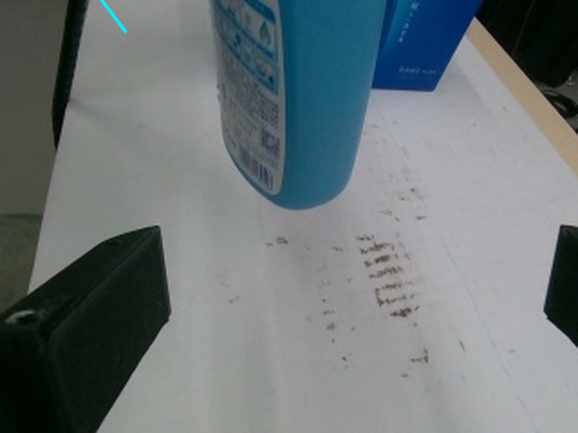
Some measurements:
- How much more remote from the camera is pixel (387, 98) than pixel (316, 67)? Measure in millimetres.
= 302
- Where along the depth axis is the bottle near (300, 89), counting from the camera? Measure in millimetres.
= 138
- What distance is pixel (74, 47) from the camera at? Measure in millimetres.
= 406
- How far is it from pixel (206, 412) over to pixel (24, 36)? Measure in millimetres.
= 1721
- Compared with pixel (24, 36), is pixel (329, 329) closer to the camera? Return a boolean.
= true
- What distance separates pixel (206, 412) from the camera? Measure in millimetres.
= 225
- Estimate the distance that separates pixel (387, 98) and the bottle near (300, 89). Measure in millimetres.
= 327
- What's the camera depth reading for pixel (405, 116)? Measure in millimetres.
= 419
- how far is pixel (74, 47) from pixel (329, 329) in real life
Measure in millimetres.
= 371
